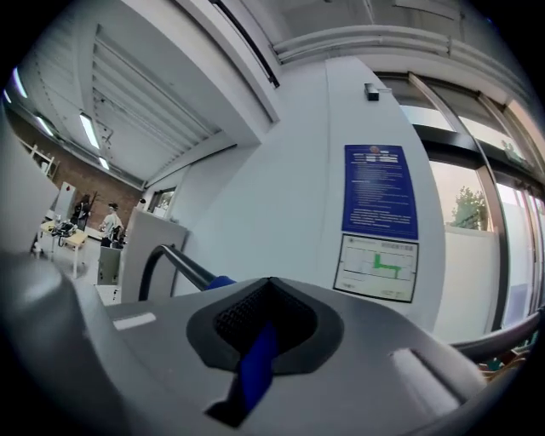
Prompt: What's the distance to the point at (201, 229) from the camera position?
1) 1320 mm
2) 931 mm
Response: 2

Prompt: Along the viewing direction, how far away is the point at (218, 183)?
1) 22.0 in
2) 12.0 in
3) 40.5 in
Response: 3

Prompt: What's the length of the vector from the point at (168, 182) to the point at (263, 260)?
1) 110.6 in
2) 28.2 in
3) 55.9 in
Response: 1

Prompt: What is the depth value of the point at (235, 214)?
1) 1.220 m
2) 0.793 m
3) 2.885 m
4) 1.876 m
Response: 2

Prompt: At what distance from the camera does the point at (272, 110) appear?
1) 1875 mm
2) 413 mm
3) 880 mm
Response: 3

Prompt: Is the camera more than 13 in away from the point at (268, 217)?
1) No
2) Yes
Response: 2

